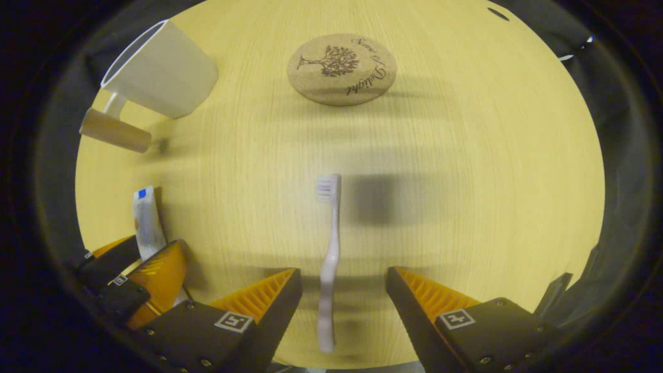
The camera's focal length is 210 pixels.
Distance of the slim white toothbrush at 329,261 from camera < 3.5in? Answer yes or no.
no
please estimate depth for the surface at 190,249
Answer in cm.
I'd say 15.4cm.
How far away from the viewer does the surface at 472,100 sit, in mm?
Looks like 141mm.
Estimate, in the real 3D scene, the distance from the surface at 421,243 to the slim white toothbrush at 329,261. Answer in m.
Estimated: 0.072m.
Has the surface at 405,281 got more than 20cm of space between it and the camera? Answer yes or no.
no
